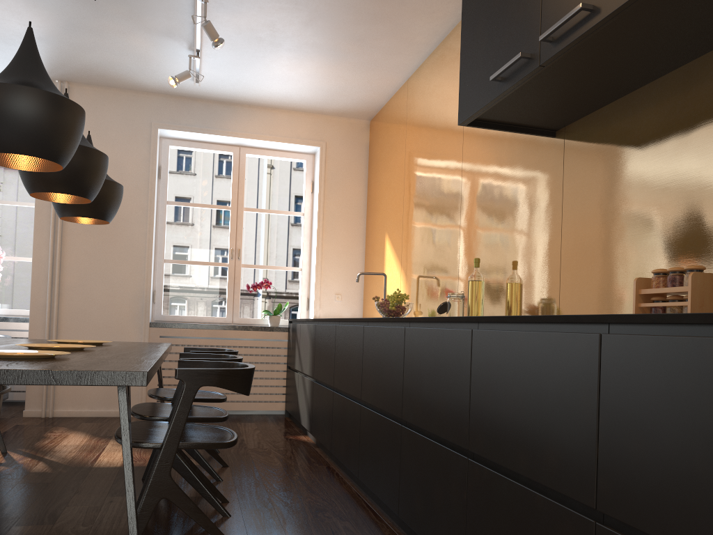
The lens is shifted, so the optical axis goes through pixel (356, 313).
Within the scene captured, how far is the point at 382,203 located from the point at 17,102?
350 centimetres

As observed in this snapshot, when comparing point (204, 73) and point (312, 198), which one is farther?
point (312, 198)

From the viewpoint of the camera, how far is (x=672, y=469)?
1.12 m

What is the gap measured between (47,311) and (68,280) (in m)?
0.30

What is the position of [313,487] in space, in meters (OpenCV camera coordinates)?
(-0.22, 0.90, 3.20)

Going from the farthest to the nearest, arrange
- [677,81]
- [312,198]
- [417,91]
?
[312,198] > [417,91] > [677,81]

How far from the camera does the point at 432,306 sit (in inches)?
162

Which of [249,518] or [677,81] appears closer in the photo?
[677,81]

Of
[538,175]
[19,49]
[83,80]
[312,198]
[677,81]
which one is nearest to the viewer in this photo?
[677,81]

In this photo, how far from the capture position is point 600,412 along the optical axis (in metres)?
1.32

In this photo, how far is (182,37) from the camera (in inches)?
167

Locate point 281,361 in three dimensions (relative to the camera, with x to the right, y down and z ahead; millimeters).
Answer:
(-679, 436, 5587)

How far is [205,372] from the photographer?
87.6 inches

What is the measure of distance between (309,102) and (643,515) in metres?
4.86

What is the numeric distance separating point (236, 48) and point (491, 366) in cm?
352

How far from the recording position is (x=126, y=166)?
207 inches

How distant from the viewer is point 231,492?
304 cm

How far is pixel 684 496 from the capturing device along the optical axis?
42.8 inches

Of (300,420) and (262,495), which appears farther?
(300,420)

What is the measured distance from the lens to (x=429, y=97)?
434 cm

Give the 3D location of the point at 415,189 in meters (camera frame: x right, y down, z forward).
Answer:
(0.43, -0.92, 4.55)

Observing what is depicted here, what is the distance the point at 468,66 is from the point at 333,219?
323 cm

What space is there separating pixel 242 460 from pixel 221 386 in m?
1.65
